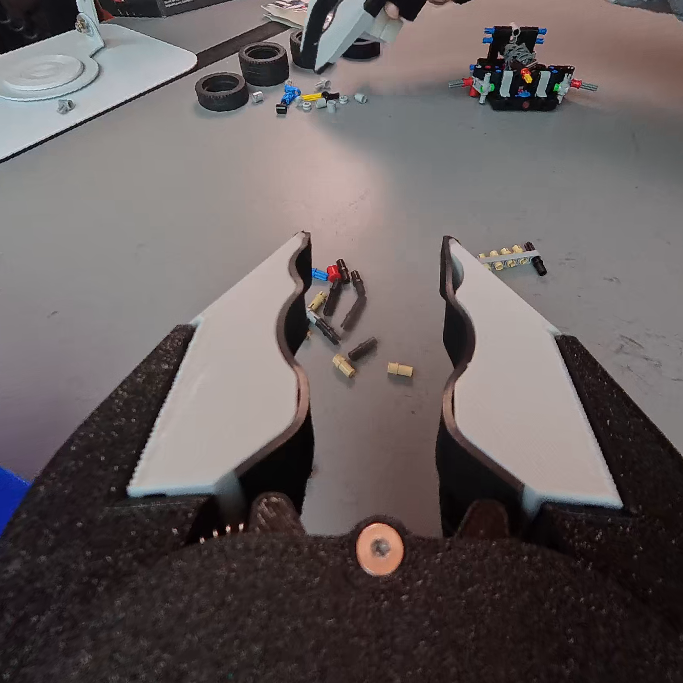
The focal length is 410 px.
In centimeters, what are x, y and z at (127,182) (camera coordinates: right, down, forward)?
(-15.0, -11.6, 29.3)

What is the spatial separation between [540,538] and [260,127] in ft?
1.130

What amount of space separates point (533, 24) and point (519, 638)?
0.579 m

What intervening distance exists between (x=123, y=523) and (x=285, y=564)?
0.026m

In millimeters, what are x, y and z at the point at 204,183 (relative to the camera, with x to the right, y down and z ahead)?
(-96, -115, 290)

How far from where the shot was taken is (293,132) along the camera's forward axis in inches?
12.51

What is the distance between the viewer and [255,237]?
26.1cm

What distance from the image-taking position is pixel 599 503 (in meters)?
0.062

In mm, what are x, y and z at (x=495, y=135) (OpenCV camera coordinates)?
(127, -170, 307)

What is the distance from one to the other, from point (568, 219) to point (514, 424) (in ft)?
0.789

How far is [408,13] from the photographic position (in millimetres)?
280

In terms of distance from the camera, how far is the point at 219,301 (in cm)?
10.5

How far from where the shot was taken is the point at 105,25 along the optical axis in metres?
0.427

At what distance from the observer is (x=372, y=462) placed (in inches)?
7.42

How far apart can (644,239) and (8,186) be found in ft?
1.417

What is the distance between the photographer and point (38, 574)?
0.061 m

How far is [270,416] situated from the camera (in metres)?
0.077
